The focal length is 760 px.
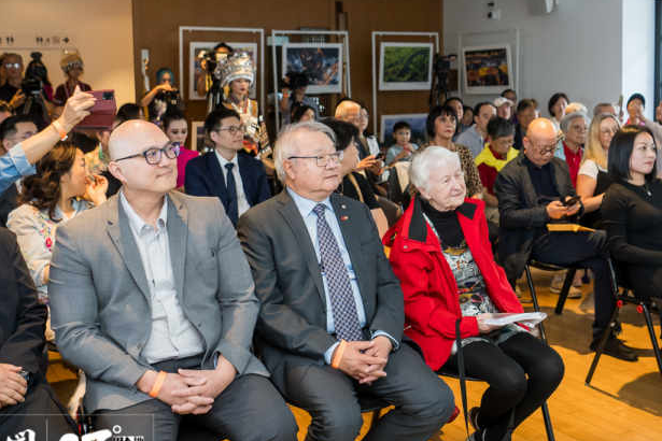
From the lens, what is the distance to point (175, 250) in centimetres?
256

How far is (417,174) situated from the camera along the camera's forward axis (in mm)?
3140

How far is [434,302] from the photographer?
297cm

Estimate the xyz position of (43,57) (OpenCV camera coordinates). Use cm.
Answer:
(-438, -251, 1173)

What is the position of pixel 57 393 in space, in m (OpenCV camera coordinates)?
(-1.38, 0.87, 4.03)

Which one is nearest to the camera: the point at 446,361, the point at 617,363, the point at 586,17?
the point at 446,361

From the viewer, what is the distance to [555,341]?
4627 millimetres

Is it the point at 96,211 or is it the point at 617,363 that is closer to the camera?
the point at 96,211

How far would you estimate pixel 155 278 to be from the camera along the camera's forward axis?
2.56 metres

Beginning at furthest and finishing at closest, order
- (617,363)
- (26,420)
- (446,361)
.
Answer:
(617,363) > (446,361) > (26,420)

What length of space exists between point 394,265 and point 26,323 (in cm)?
135

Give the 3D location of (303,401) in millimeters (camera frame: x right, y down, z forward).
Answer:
(-89, 601, 2596)

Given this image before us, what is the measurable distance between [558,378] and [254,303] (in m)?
1.20

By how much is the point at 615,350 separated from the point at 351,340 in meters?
2.27

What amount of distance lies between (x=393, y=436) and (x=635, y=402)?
1.69m

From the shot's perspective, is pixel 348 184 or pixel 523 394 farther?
pixel 348 184

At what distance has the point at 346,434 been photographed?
8.27 feet

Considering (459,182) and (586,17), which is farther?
(586,17)

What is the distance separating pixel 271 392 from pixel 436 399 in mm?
568

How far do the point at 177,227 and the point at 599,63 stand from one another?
8.04m

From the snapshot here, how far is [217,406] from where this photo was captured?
2499 millimetres

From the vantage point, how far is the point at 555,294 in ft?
18.6

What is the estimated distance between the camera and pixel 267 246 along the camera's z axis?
2771mm
